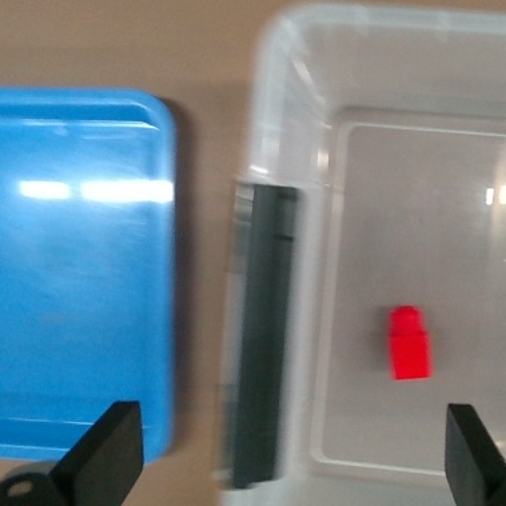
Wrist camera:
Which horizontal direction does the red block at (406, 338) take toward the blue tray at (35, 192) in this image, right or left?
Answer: left
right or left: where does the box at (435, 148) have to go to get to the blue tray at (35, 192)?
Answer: left
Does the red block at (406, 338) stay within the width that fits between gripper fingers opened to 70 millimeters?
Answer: yep
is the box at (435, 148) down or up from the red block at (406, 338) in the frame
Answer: up
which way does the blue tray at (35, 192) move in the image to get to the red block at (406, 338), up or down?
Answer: down
